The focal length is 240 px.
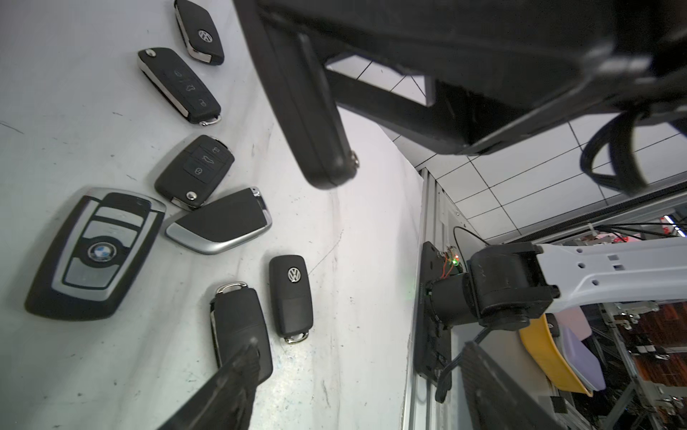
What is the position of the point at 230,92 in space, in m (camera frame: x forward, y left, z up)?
(0.256, 0.132, 0.123)

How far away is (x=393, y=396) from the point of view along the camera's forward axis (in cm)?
25.6

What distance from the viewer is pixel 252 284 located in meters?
0.20

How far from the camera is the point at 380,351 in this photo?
0.878 ft

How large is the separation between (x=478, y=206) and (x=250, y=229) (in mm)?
561

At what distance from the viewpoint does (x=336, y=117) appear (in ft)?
0.23

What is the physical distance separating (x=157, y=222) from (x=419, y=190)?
17.23 inches

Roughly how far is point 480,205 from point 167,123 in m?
0.61

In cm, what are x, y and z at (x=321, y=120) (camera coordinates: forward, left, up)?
(6.7, 0.9, 2.5)

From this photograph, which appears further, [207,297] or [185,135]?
[185,135]

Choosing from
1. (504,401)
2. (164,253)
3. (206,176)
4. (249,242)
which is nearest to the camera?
(504,401)

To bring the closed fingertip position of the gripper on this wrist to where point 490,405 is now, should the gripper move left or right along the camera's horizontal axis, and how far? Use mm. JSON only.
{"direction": "right", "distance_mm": 39}

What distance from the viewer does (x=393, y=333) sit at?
0.954 feet

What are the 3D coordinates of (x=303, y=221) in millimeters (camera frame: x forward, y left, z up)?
(261, 55, -5)

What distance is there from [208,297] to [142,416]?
0.06 meters

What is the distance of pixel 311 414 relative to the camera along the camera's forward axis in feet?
0.64

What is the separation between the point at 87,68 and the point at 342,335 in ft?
0.94

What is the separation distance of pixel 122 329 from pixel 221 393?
11.8 cm

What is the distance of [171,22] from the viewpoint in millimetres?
238

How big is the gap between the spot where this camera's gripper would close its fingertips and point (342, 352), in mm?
158

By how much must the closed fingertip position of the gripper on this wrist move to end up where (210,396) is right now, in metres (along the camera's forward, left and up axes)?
(-0.027, 0.041, 0.003)

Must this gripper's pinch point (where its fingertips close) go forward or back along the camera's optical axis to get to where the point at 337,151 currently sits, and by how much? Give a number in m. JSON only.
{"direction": "back", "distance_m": 0.027}

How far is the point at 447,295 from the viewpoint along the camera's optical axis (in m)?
0.33

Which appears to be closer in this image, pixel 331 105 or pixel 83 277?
pixel 331 105

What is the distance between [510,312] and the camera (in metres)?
0.27

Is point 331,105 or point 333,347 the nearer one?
point 331,105

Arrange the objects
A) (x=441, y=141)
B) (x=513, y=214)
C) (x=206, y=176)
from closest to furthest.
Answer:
1. (x=441, y=141)
2. (x=206, y=176)
3. (x=513, y=214)
